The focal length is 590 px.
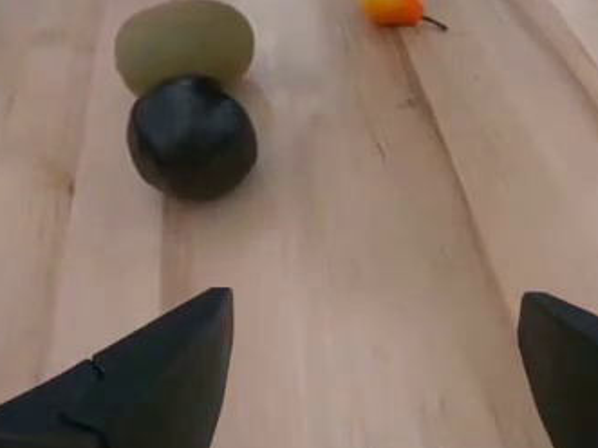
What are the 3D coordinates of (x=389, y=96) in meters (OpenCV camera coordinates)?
(0.048, -0.068, 0.308)

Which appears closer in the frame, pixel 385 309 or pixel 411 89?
pixel 385 309

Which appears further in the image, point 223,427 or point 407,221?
point 407,221

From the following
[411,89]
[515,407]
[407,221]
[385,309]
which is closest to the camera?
[515,407]

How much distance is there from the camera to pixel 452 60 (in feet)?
1.042

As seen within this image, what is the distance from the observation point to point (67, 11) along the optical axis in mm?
403

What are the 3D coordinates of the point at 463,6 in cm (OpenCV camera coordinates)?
(10.0, -13.2, 34.7)

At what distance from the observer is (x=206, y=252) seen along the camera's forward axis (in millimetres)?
264

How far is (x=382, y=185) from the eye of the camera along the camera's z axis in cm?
27.3

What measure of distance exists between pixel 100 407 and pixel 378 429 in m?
0.159

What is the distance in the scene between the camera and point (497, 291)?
0.231 m

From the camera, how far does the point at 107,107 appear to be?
0.335 meters

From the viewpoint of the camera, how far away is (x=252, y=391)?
0.728ft

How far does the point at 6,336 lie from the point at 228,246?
0.099 meters

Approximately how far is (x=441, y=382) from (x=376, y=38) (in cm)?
20.9

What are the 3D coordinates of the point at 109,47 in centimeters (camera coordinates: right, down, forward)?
(-11.8, -11.0, 37.1)

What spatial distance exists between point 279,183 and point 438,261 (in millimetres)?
85

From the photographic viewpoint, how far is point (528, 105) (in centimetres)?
28.9

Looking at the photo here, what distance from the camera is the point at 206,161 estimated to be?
0.834 feet

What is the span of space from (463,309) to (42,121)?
25.1 cm

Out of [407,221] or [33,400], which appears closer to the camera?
[33,400]

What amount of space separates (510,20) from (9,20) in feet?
1.080

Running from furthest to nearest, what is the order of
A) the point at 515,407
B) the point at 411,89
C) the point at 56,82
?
the point at 56,82 → the point at 411,89 → the point at 515,407
